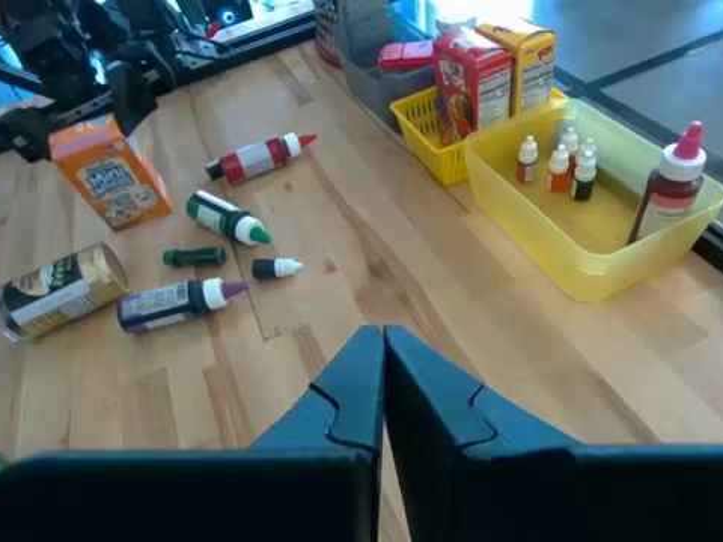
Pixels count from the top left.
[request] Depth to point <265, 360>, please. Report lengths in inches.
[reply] approximately 16.2in
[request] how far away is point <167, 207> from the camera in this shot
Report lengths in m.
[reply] approximately 0.557m
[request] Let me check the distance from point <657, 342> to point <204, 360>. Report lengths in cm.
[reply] approximately 36.0cm
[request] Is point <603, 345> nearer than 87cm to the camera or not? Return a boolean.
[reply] true
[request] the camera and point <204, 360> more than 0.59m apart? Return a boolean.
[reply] false
